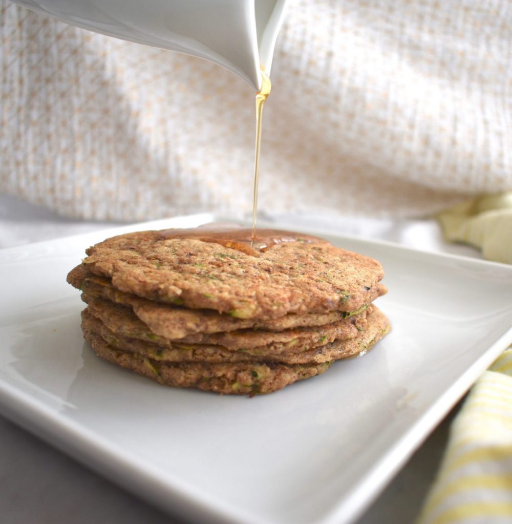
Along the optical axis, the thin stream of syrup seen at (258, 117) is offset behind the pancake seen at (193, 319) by 6.7 cm.
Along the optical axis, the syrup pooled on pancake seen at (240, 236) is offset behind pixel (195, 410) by 5.4 cm.
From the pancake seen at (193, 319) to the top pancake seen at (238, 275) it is 2.8 cm.
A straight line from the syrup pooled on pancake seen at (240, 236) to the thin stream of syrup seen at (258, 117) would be 4.6 cm long.
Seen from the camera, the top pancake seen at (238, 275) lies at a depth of 27.2 cm.
